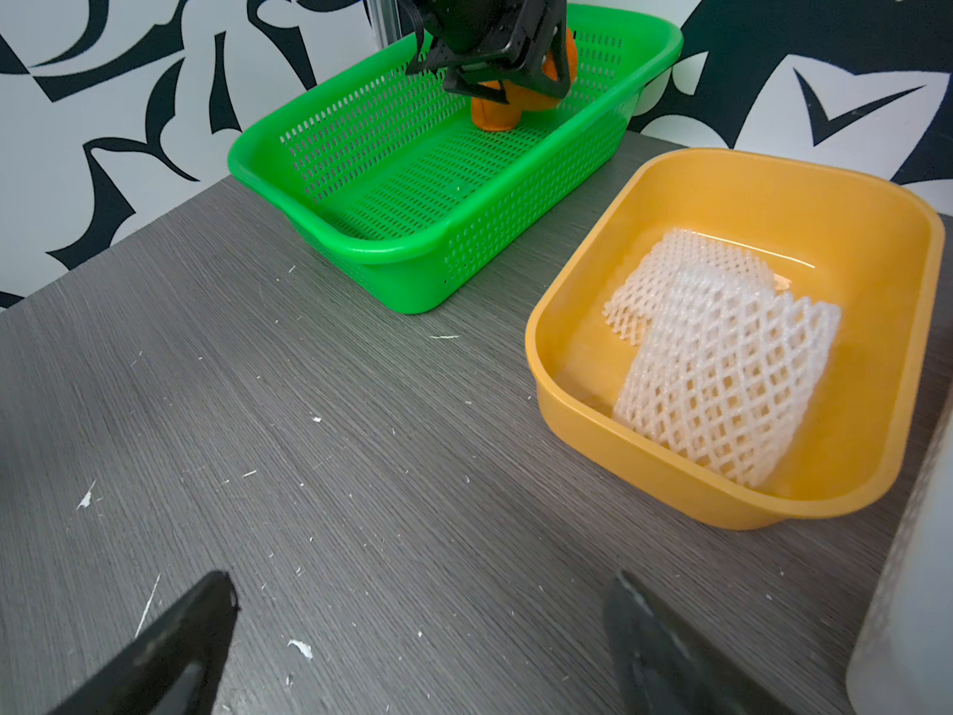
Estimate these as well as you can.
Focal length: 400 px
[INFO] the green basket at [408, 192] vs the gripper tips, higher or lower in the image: higher
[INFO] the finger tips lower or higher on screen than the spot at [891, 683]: higher
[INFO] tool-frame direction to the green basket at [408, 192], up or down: up
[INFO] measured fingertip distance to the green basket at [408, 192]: 16.2 in
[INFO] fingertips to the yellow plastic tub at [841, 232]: 11.0 in right, then 1.6 in up, then 8.6 in forward
